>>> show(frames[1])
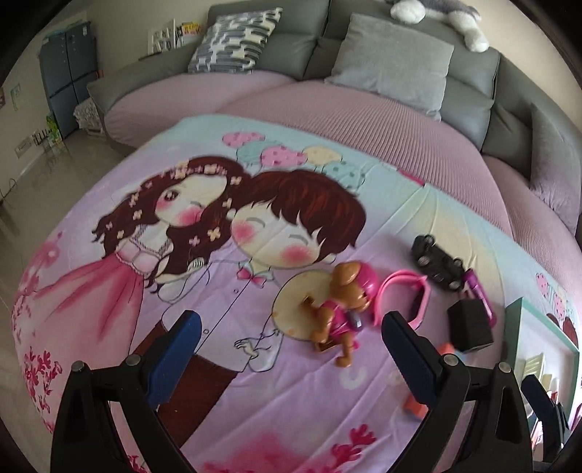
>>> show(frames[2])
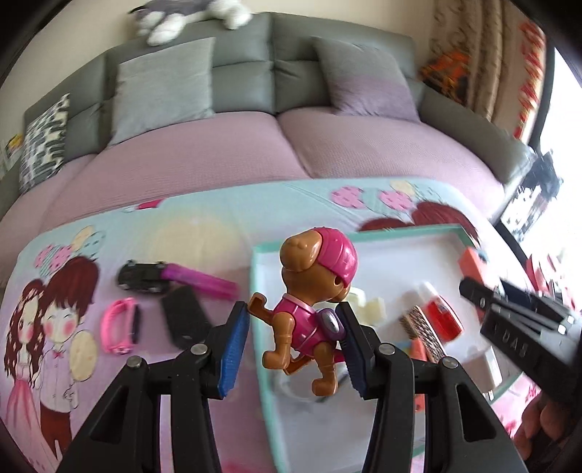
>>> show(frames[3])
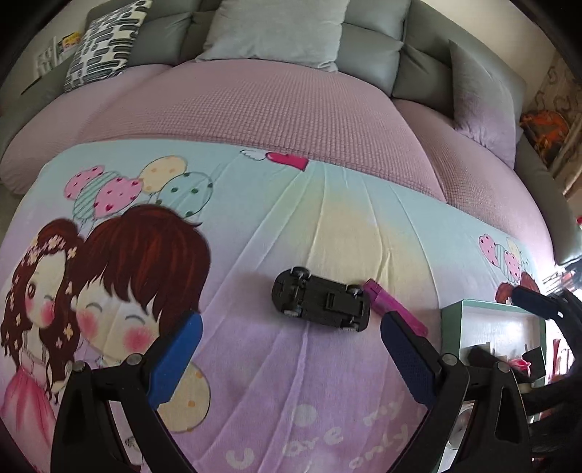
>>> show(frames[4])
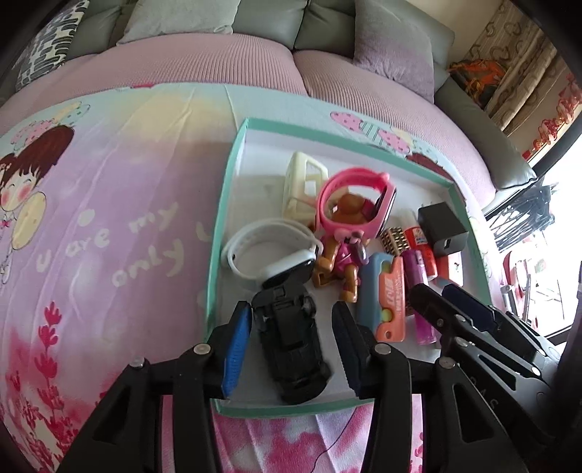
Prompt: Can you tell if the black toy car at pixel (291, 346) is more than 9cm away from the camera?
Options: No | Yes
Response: Yes

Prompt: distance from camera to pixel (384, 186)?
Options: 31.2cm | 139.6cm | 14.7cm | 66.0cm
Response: 14.7cm

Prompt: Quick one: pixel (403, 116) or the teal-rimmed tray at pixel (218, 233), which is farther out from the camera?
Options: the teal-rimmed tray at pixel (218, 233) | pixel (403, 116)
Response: pixel (403, 116)

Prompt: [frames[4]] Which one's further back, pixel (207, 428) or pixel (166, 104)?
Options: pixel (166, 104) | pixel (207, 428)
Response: pixel (166, 104)

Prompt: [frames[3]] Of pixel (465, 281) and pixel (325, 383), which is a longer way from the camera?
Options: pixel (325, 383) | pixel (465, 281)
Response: pixel (465, 281)

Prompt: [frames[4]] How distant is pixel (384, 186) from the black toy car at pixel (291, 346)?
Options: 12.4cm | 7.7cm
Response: 12.4cm

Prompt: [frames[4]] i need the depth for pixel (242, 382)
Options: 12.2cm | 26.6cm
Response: 12.2cm

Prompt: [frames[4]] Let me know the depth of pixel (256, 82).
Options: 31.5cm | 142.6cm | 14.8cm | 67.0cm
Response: 31.5cm

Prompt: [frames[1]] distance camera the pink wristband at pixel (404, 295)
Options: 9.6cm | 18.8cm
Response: 18.8cm

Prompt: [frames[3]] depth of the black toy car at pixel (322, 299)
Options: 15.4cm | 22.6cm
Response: 15.4cm

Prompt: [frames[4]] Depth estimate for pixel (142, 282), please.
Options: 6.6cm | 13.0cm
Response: 13.0cm

